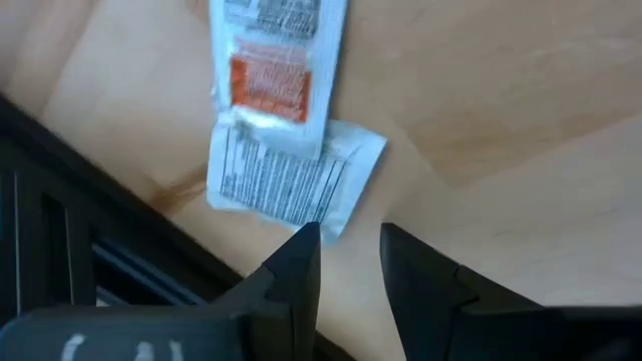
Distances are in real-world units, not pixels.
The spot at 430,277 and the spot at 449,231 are 39 millimeters apart.
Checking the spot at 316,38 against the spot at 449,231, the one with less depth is the spot at 316,38.
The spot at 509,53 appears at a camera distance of 66 millimeters.
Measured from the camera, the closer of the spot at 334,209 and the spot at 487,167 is the spot at 487,167.
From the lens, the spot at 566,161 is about 78 millimeters away.
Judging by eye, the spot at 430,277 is 69 millimeters from the camera.
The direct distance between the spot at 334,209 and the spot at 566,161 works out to 64 millimeters.
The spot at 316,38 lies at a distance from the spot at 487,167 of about 54 millimeters.
